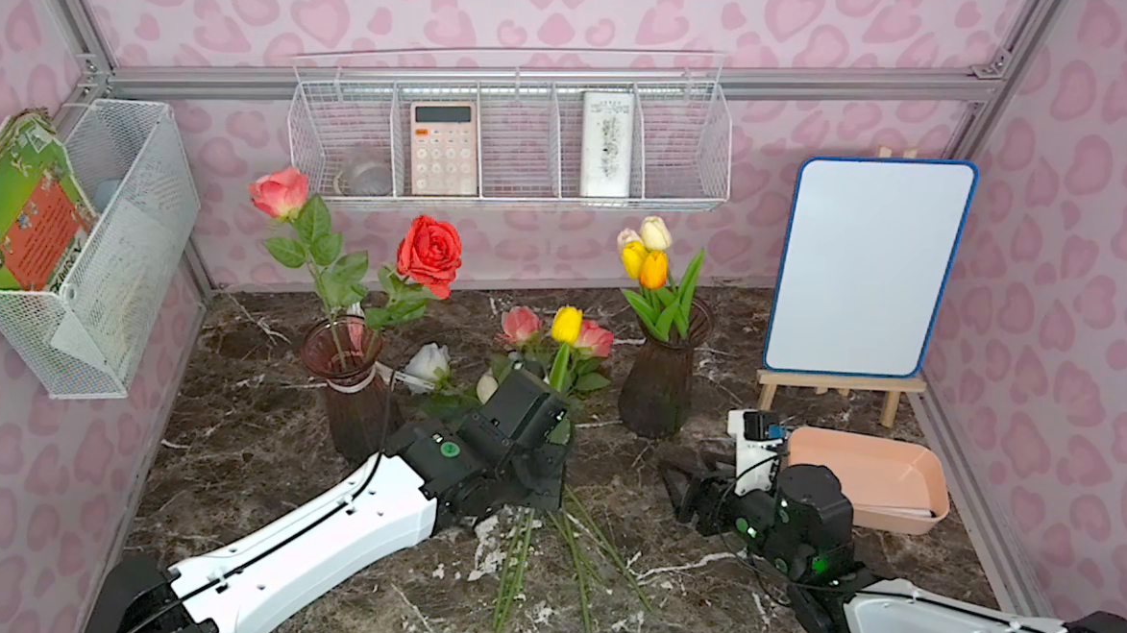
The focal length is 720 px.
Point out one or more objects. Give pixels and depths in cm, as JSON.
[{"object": "red rose", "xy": [429, 251], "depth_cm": 73.8}, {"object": "small glass bowl", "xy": [362, 180], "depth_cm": 94.0}, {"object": "white mesh side basket", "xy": [87, 339], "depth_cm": 74.0}, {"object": "small whiteboard on easel", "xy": [857, 304], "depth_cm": 96.1}, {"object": "green and red book", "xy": [19, 221], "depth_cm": 72.9}, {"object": "pink calculator", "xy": [446, 137], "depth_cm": 95.4}]
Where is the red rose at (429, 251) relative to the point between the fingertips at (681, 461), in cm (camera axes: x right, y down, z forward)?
-29.2, -23.9, -14.3
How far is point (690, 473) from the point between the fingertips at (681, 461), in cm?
8.3
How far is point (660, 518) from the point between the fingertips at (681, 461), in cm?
11.7
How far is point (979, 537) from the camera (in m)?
0.96
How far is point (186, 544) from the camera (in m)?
0.94
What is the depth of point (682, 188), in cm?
100.9
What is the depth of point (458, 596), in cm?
89.4
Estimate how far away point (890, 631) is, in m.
0.60
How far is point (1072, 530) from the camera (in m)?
0.90
